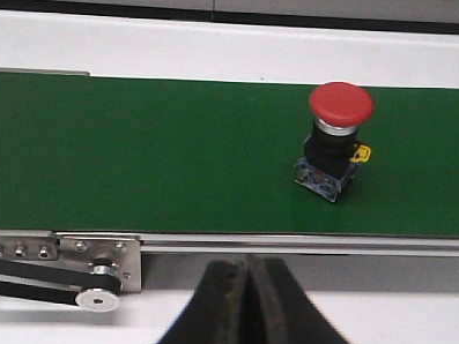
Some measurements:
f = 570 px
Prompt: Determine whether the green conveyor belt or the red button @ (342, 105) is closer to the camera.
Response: red button

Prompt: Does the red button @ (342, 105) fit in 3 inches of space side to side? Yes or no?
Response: yes

